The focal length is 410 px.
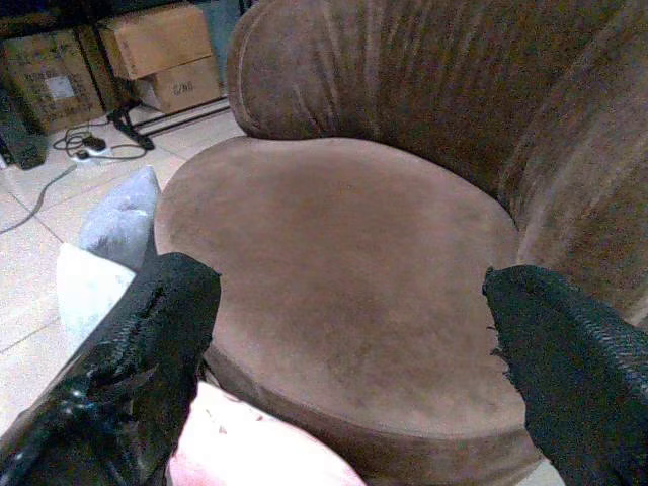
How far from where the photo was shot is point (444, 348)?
0.43m

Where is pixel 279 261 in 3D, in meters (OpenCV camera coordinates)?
(-0.055, 0.029, 0.518)

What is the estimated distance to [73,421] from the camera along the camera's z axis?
67mm

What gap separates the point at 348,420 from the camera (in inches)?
15.58

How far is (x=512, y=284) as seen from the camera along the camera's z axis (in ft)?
0.32

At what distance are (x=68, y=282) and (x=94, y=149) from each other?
1.30 m

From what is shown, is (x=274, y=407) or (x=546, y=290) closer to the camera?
(x=546, y=290)

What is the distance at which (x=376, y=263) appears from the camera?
50.9 centimetres

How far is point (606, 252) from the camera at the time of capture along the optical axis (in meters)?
0.35

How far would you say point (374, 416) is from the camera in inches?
15.45

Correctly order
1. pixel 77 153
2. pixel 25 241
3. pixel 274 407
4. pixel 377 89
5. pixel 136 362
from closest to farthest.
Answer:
pixel 136 362, pixel 274 407, pixel 377 89, pixel 25 241, pixel 77 153

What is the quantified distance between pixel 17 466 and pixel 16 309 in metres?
1.18

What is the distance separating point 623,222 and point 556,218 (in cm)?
6.3

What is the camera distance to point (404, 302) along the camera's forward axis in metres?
0.47

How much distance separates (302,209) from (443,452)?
1.148ft

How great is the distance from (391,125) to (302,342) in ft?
1.68

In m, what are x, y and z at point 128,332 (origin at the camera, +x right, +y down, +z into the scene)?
(-0.033, 0.016, 0.069)

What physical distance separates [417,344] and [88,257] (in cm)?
45.4

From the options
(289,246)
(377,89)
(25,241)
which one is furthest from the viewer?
(25,241)

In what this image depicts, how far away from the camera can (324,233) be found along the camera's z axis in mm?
552

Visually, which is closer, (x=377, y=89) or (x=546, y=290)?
(x=546, y=290)

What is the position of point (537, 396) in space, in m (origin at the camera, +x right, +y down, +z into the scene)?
(0.044, 0.033, 0.085)

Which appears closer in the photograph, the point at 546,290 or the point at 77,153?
the point at 546,290
